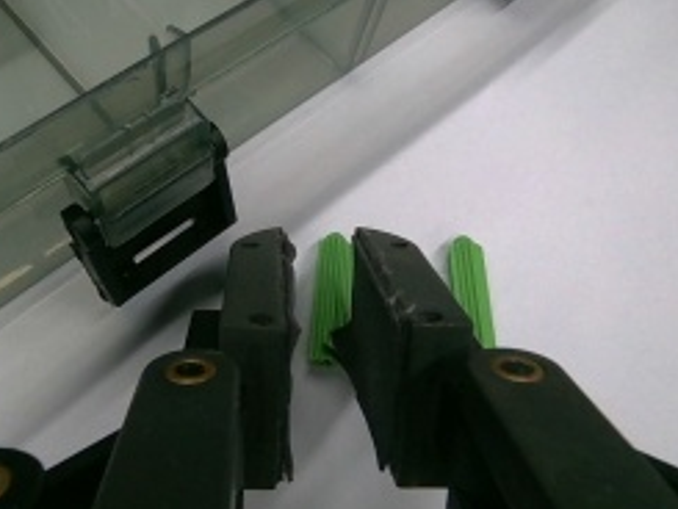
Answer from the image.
Comparing pixel 444,37 with pixel 518,385, the object at greater depth is pixel 444,37.
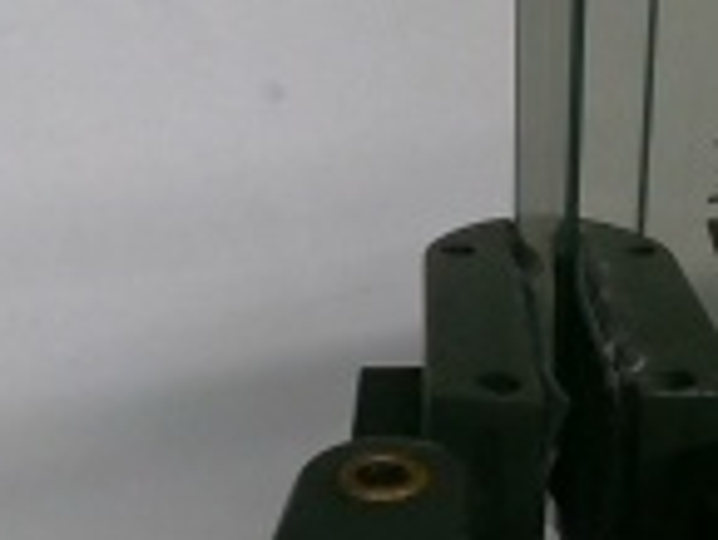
Comparing pixel 259,453 with pixel 448,374, the object at greater depth is pixel 259,453.
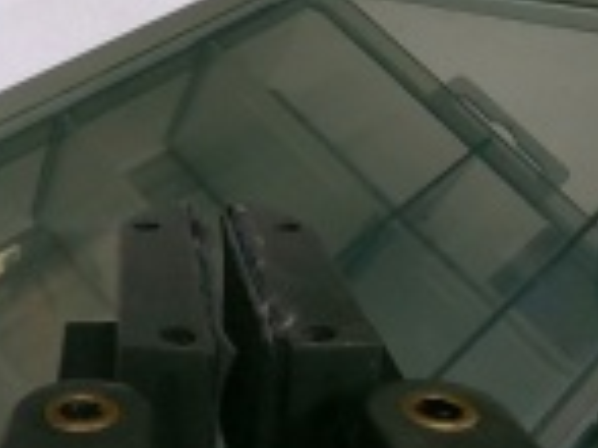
Comparing pixel 34,413 with pixel 368,14, the object at greater depth is pixel 368,14.
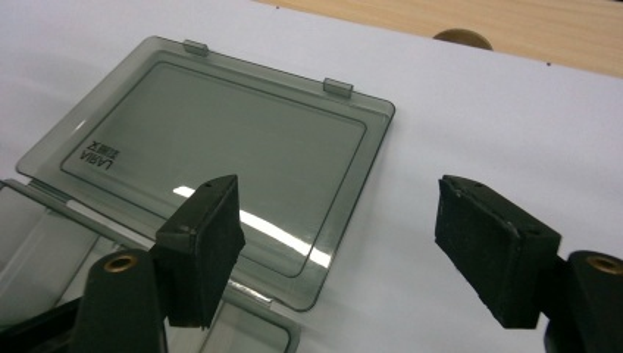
Comparing pixel 177,72 with pixel 194,221, the object at greater depth is pixel 177,72.
